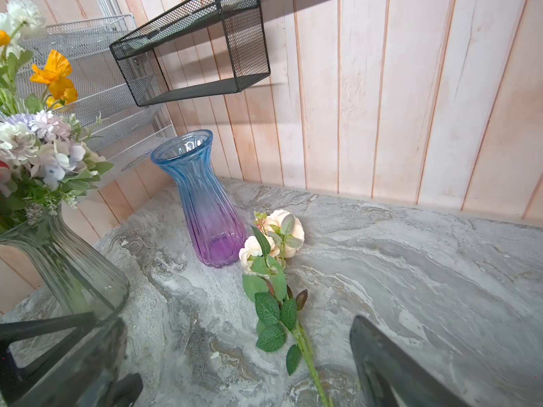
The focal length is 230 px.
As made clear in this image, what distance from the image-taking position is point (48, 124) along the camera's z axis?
24.5 cm

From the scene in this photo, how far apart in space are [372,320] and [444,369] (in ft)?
0.24

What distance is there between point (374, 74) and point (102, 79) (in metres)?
0.59

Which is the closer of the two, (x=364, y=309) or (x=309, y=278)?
(x=364, y=309)

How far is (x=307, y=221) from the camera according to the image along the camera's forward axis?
1.582ft

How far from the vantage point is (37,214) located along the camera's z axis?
0.25 metres

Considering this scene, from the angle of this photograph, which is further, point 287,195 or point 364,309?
point 287,195

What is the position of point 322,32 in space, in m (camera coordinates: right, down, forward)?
(0.086, -0.282, 0.414)

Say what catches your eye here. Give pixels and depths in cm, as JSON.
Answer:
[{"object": "stem", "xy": [305, 347], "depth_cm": 29.0}]

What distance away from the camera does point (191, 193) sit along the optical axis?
34.8 centimetres

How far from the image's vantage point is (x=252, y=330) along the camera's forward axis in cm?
32.8

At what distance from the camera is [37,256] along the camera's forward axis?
0.907 feet

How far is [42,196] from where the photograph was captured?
255mm

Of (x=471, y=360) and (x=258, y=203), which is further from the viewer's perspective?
(x=258, y=203)

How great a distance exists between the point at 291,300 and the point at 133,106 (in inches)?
23.19

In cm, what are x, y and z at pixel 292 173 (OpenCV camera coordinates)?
(4.7, -7.4, 60.3)

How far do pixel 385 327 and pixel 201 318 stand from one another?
257mm

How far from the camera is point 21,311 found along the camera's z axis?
0.41 m
